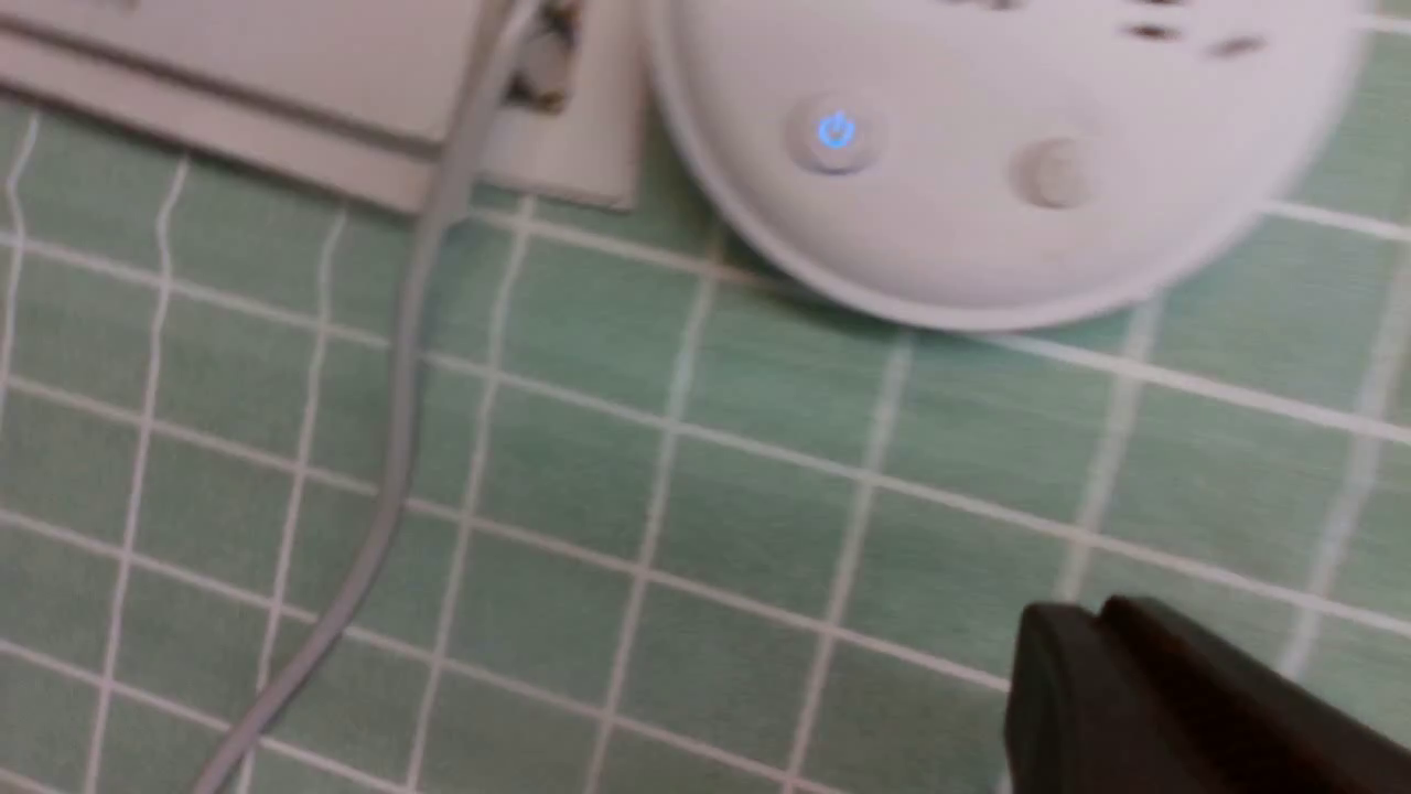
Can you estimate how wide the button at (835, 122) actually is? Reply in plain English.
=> I'd say 19 millimetres.
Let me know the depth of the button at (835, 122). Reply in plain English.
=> About 193 millimetres from the camera.
